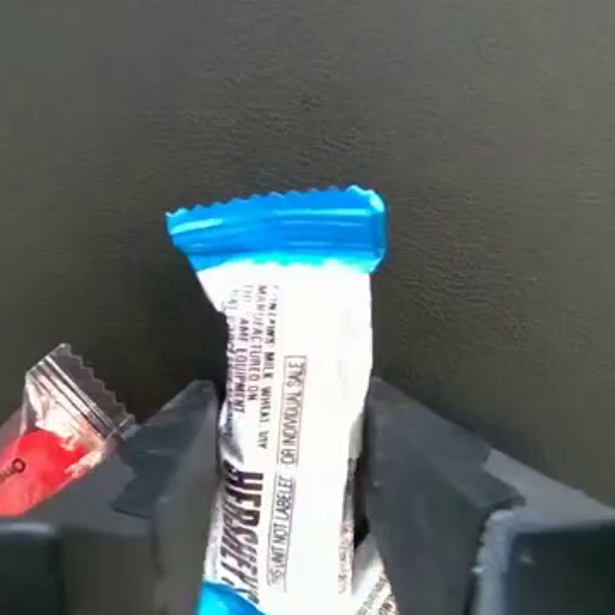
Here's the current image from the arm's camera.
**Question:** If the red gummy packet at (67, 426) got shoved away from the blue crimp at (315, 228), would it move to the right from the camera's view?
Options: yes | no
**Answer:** no

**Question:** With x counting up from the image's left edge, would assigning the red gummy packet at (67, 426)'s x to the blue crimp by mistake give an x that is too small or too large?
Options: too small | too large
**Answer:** too small

